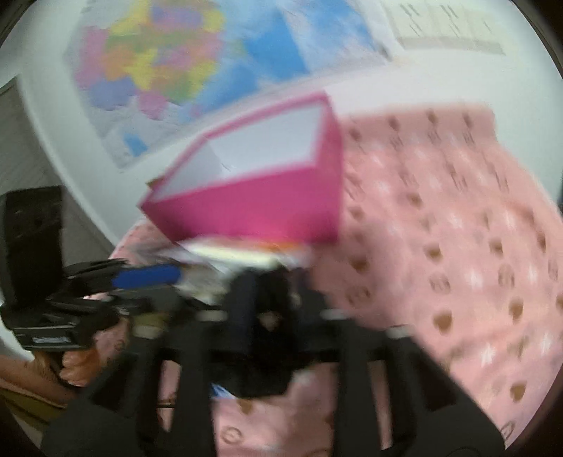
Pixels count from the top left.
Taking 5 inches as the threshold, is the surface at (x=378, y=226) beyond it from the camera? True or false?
True
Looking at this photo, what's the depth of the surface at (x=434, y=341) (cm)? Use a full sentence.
The surface at (x=434, y=341) appears at a camera distance of 11.2 centimeters.
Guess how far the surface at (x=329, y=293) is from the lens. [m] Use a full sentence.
From the lens, the surface at (x=329, y=293) is about 0.191 meters away.
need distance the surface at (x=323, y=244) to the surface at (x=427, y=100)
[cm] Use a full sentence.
A string stretched from the surface at (x=323, y=244) to the surface at (x=427, y=100) would measure 33.2 centimeters.
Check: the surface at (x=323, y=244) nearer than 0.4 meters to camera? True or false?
True
